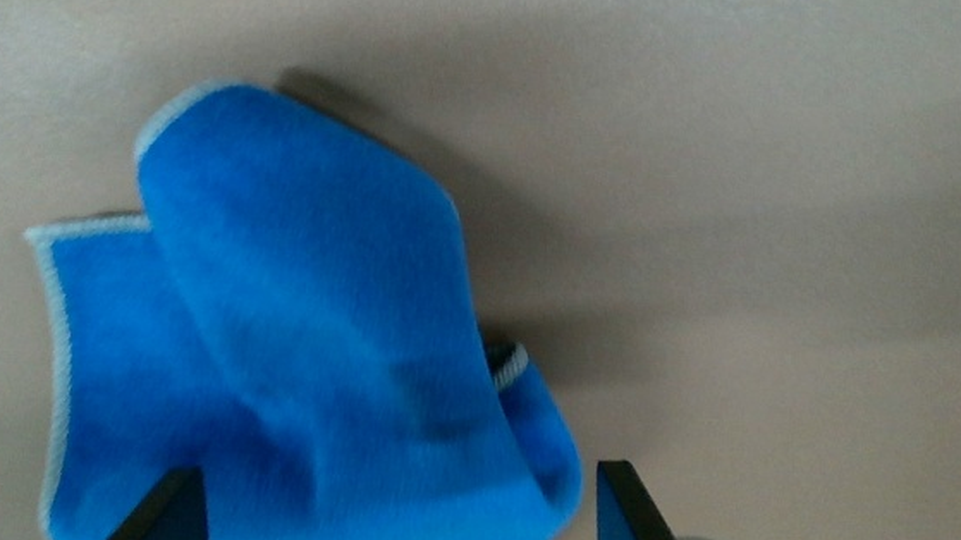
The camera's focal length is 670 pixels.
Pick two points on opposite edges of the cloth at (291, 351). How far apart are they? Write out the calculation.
Real span ≈ 17.5 cm
Endpoints: (55, 351), (523, 351)
Span in pixels = 523 - 55 = 468 px
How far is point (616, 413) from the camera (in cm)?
23.5
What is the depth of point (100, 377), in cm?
25.2
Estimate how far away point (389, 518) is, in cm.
18.6
